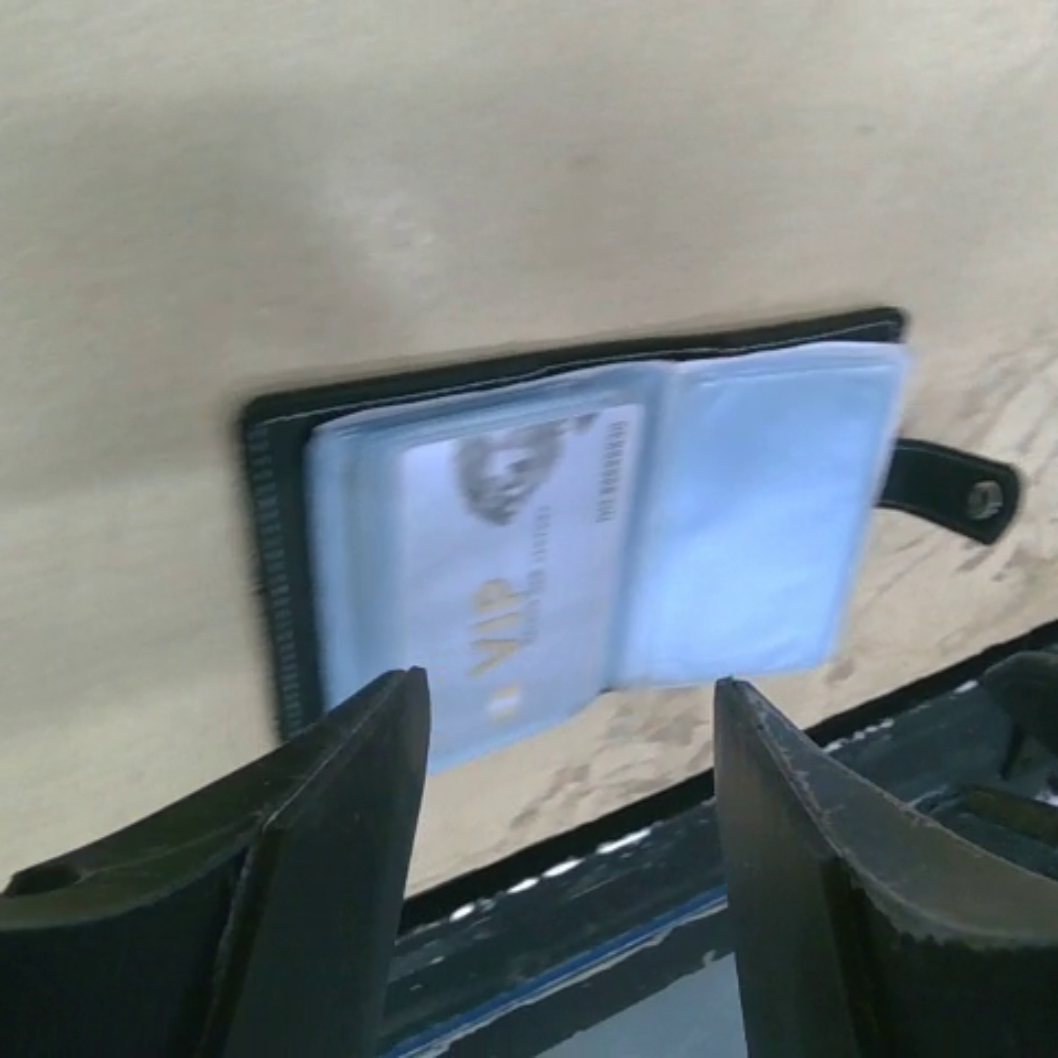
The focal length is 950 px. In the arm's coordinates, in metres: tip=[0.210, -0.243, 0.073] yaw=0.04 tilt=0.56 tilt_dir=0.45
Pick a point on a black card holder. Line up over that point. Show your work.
Black card holder: pixel (951, 486)
Where the gripper would land: (442, 524)
Gap right in the picture ~ 0.138 m
Gap up in the picture ~ -0.029 m (as if seen from straight overhead; perspective puts the point's pixel above the landing spot)
Picture right, in the arm's axes = (cos(yaw), sin(yaw)) = (cos(0.04), sin(0.04)) = (0.999, 0.040)
Picture up, in the arm's axes = (-sin(yaw), cos(yaw)) = (-0.040, 0.999)
Move = gap right * picture right + gap up * picture up = 0.138 * (0.999, 0.040) + (-0.029) * (-0.040, 0.999) = (0.139, -0.023) m
New position = tip + move = (0.210, -0.243) + (0.139, -0.023) = (0.349, -0.266) m
Length of the move = sqrt(0.139**2 + (-0.023)**2) = 0.141 m
Lined up to begin with (within 0.02 m)? 0.141 >= 0.02, so no
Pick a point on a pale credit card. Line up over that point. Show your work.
Pale credit card: pixel (516, 494)
Where the gripper would land: (442, 524)
Gap right in the picture ~ 0.016 m
Gap up in the picture ~ 0.002 m
Picture right, in the arm's axes = (cos(yaw), sin(yaw)) = (cos(0.04), sin(0.04)) = (0.999, 0.040)
Picture up, in the arm's axes = (-sin(yaw), cos(yaw)) = (-0.040, 0.999)
Move = gap right * picture right + gap up * picture up = 0.016 * (0.999, 0.040) + 0.002 * (-0.040, 0.999) = (0.016, 0.003) m
New position = tip + move = (0.210, -0.243) + (0.016, 0.003) = (0.226, -0.240) m
Length of the move = sqrt(0.016**2 + 0.003**2) = 0.016 m
Lined up to begin with (within 0.02 m)? 0.016 < 0.02, so yes
